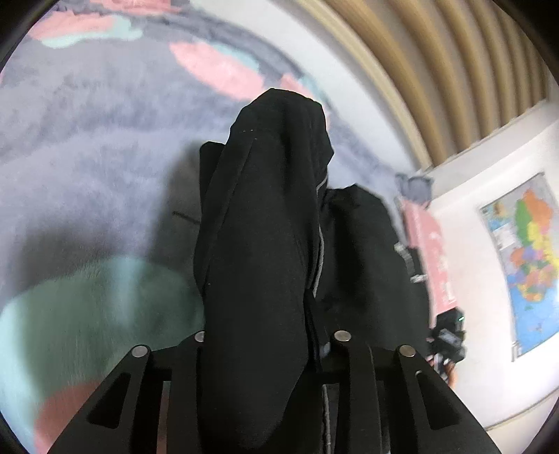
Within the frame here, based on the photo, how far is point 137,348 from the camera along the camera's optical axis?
0.064m

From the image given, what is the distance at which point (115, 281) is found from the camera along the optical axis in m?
0.094

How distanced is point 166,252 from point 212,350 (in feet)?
0.263

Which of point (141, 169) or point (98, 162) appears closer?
point (98, 162)

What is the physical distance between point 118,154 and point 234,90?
9.04 inches

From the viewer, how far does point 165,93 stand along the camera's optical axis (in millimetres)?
172

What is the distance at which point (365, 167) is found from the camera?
72.1cm

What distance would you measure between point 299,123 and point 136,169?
12.3 centimetres

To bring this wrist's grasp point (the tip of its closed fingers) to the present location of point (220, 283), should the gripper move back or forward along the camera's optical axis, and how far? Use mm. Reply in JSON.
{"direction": "back", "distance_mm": 44}

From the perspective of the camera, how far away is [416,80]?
1.719 feet

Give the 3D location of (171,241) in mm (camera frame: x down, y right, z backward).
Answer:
(2, -68, -132)

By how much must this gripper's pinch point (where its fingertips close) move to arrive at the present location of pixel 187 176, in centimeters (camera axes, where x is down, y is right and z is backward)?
(-8.6, -7.1, -3.3)

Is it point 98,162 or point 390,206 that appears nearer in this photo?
point 98,162

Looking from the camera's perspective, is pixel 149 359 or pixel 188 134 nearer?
pixel 149 359

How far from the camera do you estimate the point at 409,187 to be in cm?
96.3

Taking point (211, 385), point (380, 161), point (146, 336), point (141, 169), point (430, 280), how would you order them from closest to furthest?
point (211, 385)
point (146, 336)
point (141, 169)
point (430, 280)
point (380, 161)

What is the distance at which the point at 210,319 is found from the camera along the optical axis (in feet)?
0.260

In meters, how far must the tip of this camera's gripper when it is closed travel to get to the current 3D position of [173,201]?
0.097

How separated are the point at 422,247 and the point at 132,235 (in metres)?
0.983

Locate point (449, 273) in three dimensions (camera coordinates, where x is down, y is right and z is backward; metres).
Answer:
(0.168, 0.830, -0.765)

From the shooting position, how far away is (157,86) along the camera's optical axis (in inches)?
6.52

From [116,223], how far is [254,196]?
0.285 feet

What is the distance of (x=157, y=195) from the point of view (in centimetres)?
13.6

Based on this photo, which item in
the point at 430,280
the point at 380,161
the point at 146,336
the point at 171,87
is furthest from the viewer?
the point at 380,161

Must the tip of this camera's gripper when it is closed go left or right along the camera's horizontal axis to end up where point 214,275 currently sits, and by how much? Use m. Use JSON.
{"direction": "left", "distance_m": 0.026}

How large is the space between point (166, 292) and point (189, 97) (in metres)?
0.215

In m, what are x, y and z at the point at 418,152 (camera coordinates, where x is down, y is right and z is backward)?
(-0.433, 0.723, -0.851)
